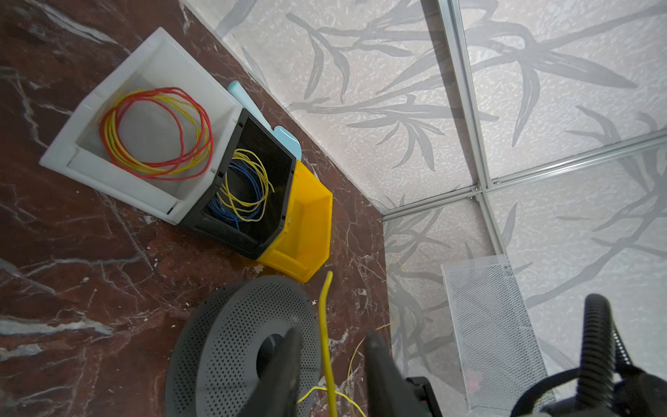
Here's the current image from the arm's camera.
From the fingertips, the distance to the white bin at (126, 184) comes to twenty-seven centimetres.
